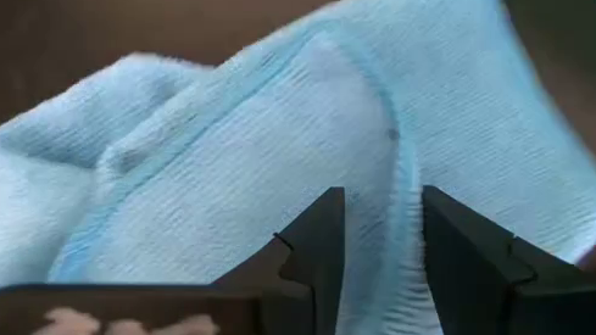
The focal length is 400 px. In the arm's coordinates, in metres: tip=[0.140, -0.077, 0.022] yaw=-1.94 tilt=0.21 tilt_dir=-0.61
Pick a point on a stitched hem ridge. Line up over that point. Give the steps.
Stitched hem ridge: pixel (404, 177)
Where the gripper would land: (377, 197)
Gap right in the image ≈ 0.008 m
Gap up in the image ≈ 0.005 m
Image right, in the arm's axes = (cos(yaw), sin(yaw)) = (cos(-1.94), sin(-1.94)) = (-0.361, -0.933)
Image up, in the arm's axes = (-sin(yaw), cos(yaw)) = (0.933, -0.361)
Move = gap right × image right + gap up × image up = 0.008 × (-0.361, -0.933) + 0.005 × (0.933, -0.361) = (0.002, -0.009) m
New position = tip + move = (0.140, -0.077) + (0.002, -0.009) = (0.142, -0.086) m
Length of the move = √(0.002² + (-0.009)²) = 0.009 m
Lined up already (within 0.02 m)? 0.009 < 0.02, so yes
